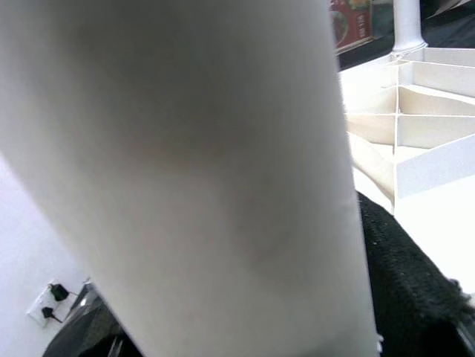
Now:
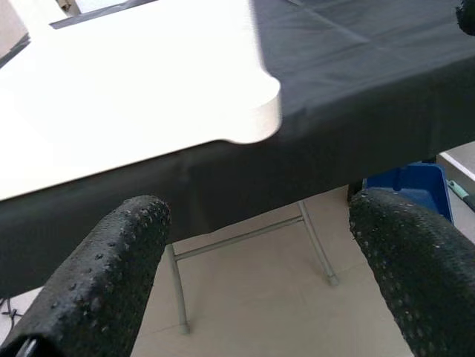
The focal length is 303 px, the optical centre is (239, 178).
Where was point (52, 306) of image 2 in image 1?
on the gripper
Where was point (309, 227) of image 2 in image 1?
out of view
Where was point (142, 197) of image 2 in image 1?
on the gripper
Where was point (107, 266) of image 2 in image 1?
on the gripper
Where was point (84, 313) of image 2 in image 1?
on the gripper
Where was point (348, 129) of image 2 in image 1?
out of view
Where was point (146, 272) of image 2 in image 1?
on the gripper
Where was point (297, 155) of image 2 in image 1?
out of view
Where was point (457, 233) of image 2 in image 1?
on the gripper
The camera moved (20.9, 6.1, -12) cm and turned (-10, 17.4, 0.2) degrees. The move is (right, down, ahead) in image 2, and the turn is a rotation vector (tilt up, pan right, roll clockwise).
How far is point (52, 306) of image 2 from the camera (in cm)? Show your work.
Same point in image 1: it moves with the camera, so can't triangulate
Depth by eye ≈ 5.6 cm
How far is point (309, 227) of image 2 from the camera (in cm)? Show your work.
Same point in image 1: out of view, so can't triangulate
Depth by eye ≈ 105.0 cm
